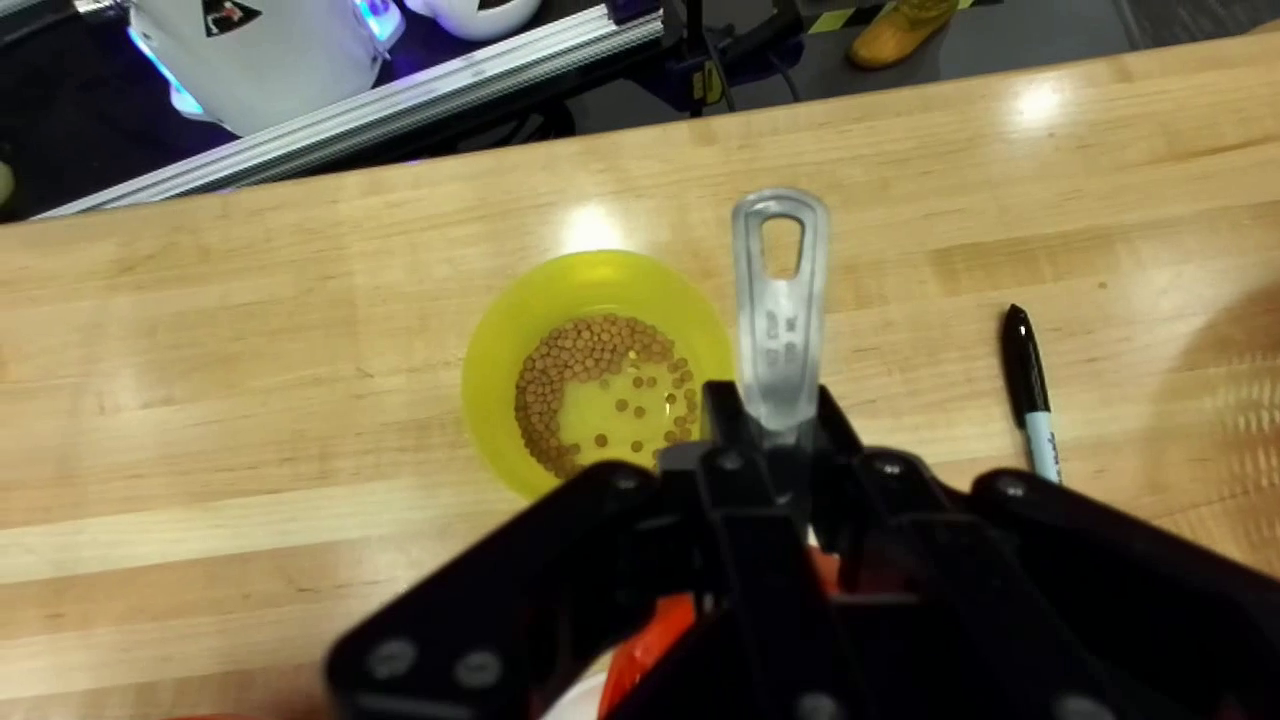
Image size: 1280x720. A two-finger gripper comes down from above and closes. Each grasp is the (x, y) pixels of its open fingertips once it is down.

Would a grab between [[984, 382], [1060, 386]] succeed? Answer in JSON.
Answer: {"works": true}

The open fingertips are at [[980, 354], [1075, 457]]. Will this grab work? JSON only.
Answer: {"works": false, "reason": "slips"}

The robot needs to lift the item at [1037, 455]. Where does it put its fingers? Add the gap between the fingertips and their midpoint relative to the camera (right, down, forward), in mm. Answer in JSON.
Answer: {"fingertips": [[983, 387], [1063, 387]], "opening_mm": 35, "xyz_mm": [175, 13, 337]}

